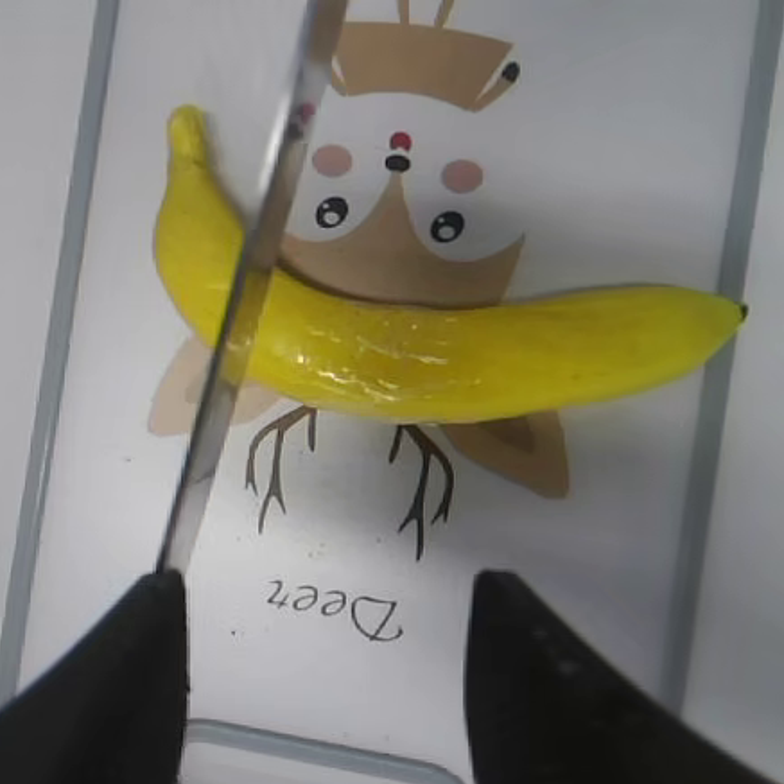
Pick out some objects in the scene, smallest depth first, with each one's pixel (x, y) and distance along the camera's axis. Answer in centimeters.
- yellow banana: [313, 347], 25.9 cm
- white cutting board: [612, 151], 28.5 cm

